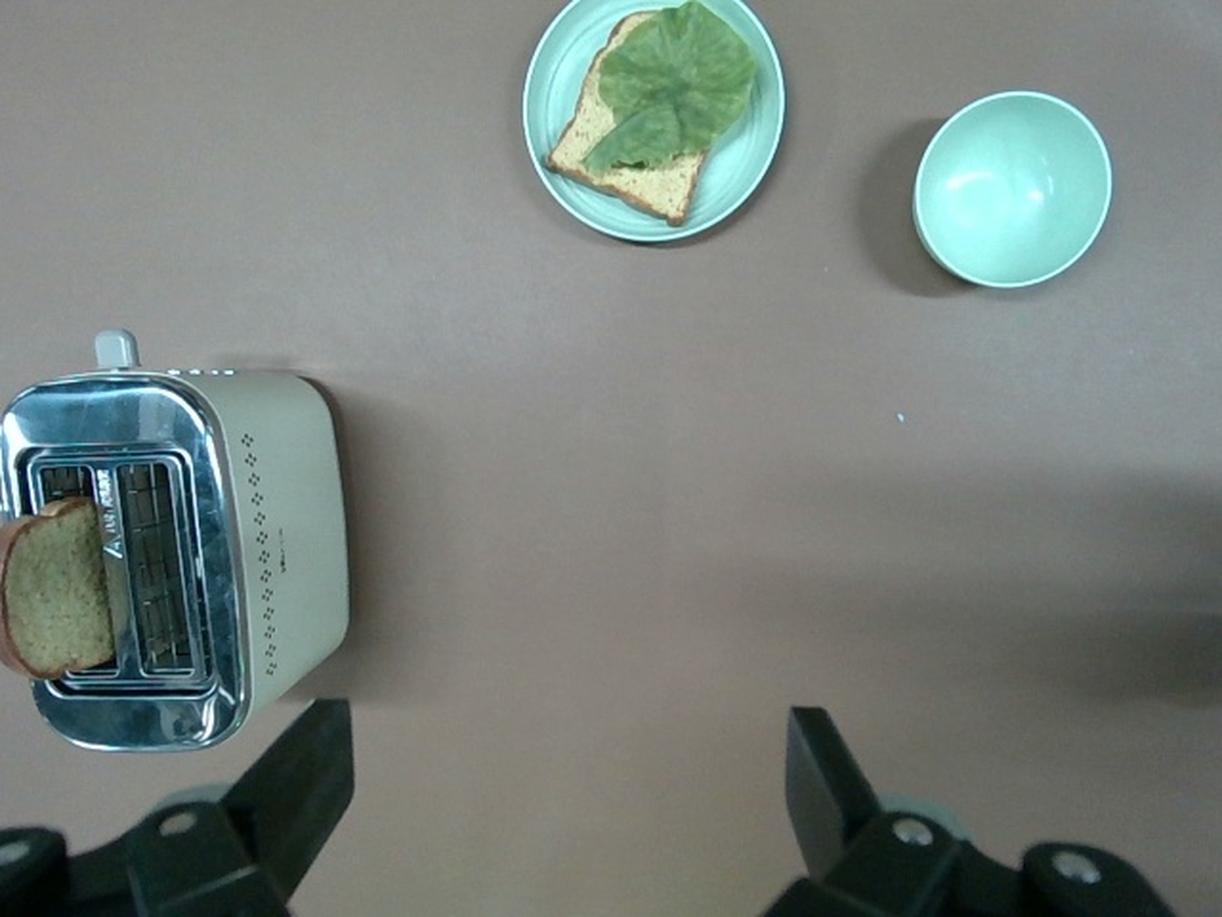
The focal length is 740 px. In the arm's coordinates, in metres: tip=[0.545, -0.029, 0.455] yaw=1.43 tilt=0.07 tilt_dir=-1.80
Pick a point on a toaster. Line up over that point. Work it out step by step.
Toaster: at (205, 467)
Where the gripper would land: (645, 495)
Offset right in the image ≈ -0.272 m
Offset up in the image ≈ 0.043 m
Image right, in the arm's axes = (cos(yaw), sin(yaw)) = (cos(1.43), sin(1.43)) = (0.140, 0.990)
Image up, in the arm's axes = (-sin(yaw), cos(yaw)) = (-0.990, 0.140)
Move = offset right · image right + offset up · image up = -0.272 · (0.140, 0.990) + 0.043 · (-0.990, 0.140) = (-0.081, -0.263) m
Target = tip + move = (0.545, -0.029) + (-0.081, -0.263) = (0.464, -0.292) m
Length of the move = √((-0.081)² + (-0.263)²) = 0.275 m
Lined up already (within 0.02 m)? 0.275 ≥ 0.02, so no
